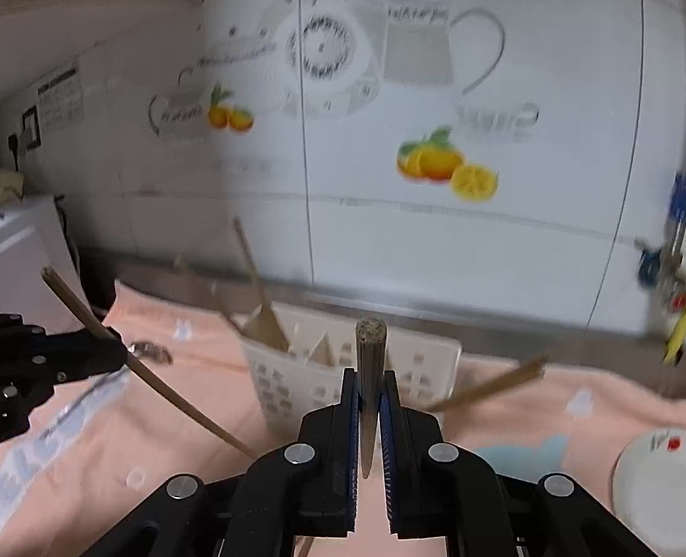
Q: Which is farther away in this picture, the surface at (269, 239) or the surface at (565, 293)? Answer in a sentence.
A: The surface at (269, 239) is further away.
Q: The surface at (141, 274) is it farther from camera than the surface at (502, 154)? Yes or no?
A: Yes.
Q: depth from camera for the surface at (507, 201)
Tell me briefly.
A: Estimated at 33.3 centimeters.
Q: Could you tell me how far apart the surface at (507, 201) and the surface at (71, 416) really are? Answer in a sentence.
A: It's about 59.0 centimeters.
